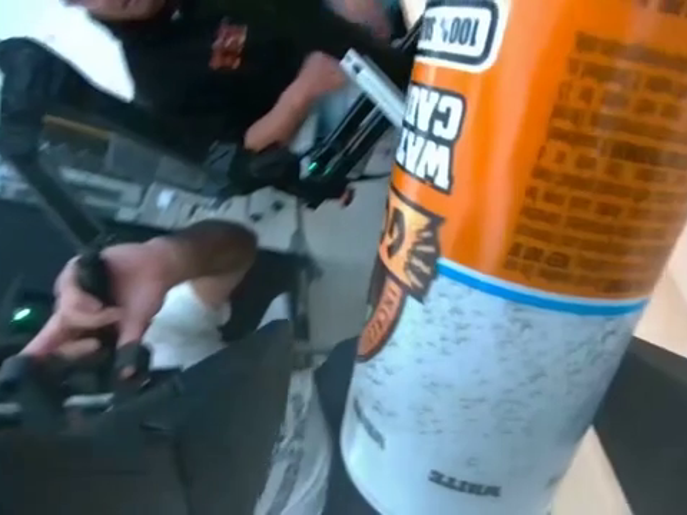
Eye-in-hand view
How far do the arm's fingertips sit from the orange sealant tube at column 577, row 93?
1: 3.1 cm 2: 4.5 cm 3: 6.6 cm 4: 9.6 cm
3

